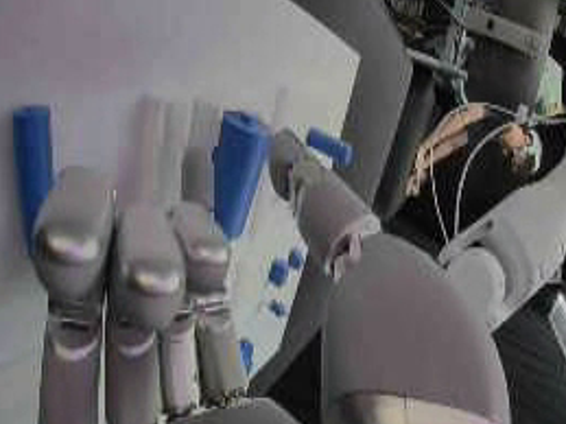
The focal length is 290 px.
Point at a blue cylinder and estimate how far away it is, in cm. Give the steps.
Pixel: (241, 151)
Edge pixels: (214, 170), (259, 181)
Span in pixels = √((259 − 214)² + (181 − 170)²) = 46 px
Real span ≈ 2.5 cm
Depth = focal length × real span / span in pixels = 290 × 2.5 / 46 = 15.8 cm
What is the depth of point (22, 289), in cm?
11.0
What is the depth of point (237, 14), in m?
0.150
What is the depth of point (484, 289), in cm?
27.1
